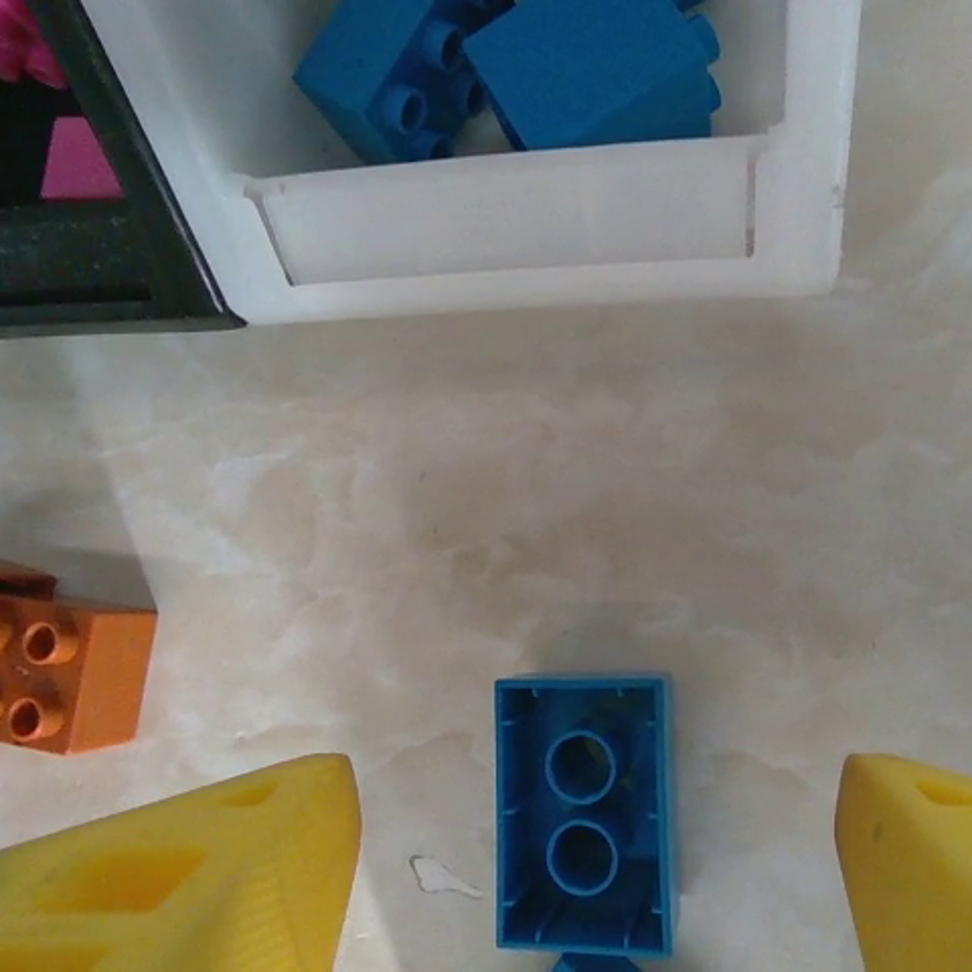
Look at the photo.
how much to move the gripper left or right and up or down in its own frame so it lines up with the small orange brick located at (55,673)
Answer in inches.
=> The alignment correction needed for the small orange brick located at (55,673) in the tool frame is 4.7 inches to the left and 1.5 inches down.
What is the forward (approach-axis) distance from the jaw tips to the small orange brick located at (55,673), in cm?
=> The small orange brick located at (55,673) is 7.0 centimetres ahead.
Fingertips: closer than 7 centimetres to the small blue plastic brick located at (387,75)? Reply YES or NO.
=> NO
